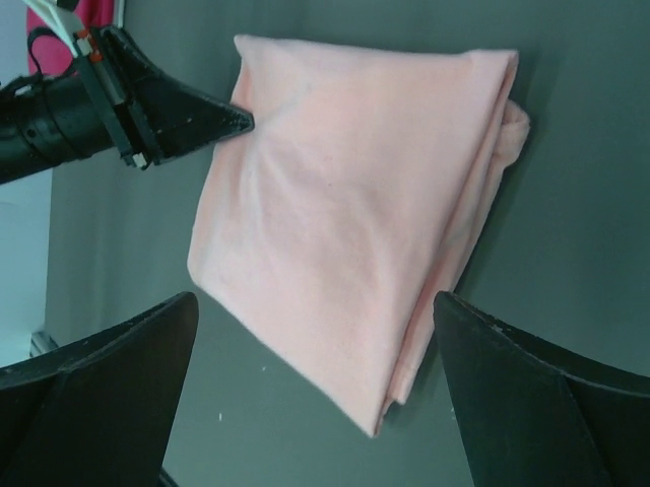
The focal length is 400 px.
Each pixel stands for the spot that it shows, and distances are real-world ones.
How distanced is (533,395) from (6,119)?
0.36m

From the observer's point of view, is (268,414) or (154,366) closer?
(154,366)

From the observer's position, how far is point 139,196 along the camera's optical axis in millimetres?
487

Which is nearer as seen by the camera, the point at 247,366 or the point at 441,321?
the point at 441,321

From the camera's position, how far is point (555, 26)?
0.20 m

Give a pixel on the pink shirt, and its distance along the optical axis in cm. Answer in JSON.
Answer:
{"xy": [345, 233], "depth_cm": 25.6}

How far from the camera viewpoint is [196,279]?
0.36 meters

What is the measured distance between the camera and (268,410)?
345 millimetres

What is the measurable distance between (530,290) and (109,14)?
56.4 centimetres

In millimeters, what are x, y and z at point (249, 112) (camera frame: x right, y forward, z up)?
(-60, 317, 108)

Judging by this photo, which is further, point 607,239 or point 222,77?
point 222,77

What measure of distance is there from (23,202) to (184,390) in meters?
0.56

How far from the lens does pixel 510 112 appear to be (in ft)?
0.69

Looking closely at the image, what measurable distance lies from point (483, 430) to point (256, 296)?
22.3 cm

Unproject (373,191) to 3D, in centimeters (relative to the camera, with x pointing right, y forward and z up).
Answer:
(2.9, 24.3, 3.4)

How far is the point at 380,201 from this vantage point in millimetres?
238

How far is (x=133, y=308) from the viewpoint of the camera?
0.51 metres

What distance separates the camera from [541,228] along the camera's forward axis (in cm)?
20.6
